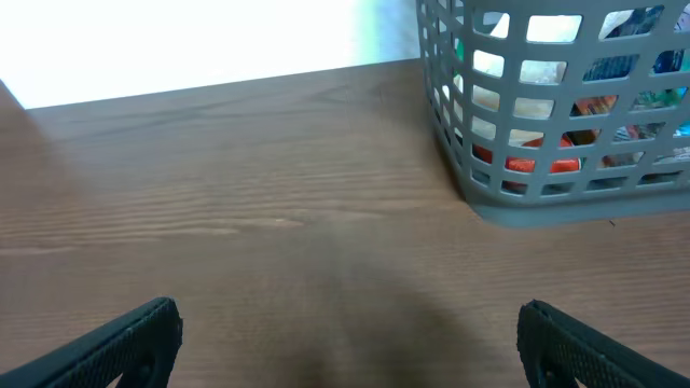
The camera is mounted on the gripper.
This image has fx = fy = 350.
Along the viewing direction, how far away is the surface at 446,236 in millimeters? Approximately 292 mm.
Along the viewing direction, how far away is the surface at 633,334 in millimeters? Approximately 216 mm.
Along the viewing direction, how far away is the surface at 88,57 in millimeters? Approximately 554 mm.
